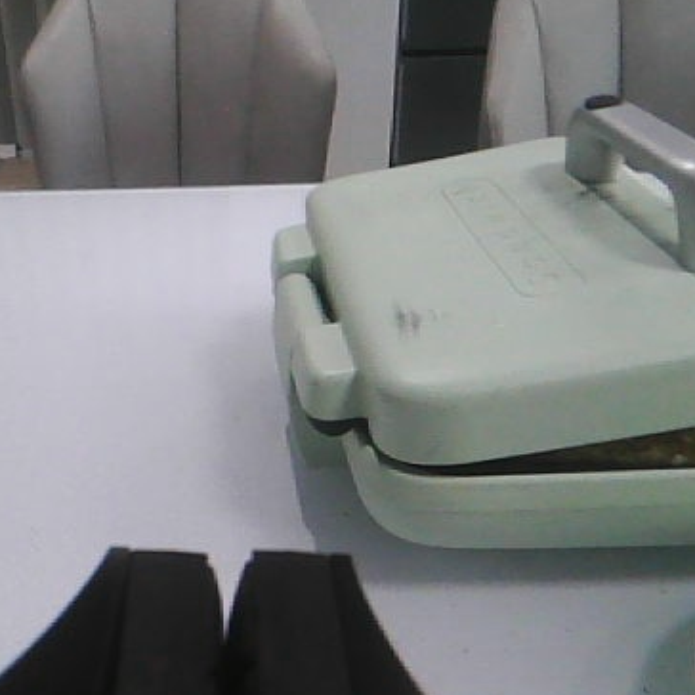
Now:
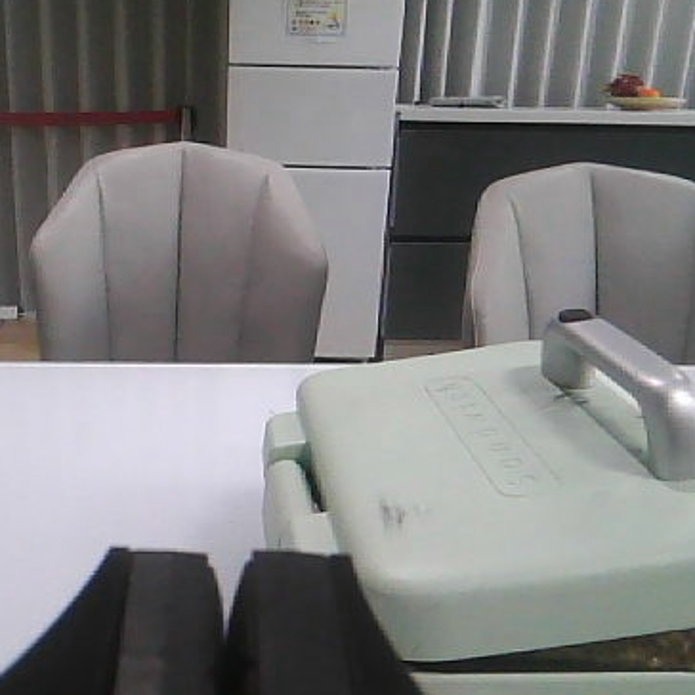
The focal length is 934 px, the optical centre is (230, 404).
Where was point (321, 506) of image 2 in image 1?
[333, 317]
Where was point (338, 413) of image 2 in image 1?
[349, 222]
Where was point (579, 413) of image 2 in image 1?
[604, 208]
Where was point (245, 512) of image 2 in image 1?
[255, 335]
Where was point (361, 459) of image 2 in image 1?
[374, 267]
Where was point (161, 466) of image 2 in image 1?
[167, 292]
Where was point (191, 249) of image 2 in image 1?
[191, 68]
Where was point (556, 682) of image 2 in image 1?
[575, 482]
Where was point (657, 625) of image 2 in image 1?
[683, 421]
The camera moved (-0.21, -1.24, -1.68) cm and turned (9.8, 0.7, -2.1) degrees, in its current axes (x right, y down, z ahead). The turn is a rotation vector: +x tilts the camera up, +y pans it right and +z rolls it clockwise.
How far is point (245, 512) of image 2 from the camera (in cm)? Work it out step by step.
Same point in image 1: (255, 335)
Lens distortion: small
Without the rotation = (255, 335) rotated by (-9.8, -0.7, 2.1) degrees = (243, 496)
Parallax in y = 496 - 512 = -16 px
Pixels from centre = 496 - 404 = 92 px
Depth = (focal length · move down - pixels from centre · move ahead) / parallax = (934 · (-1.24) - 92 · (-1.68)) / (-16) = (-1158.16 - (-154.56)) / (-16) = -1003.6 / (-16) = 62.7 cm
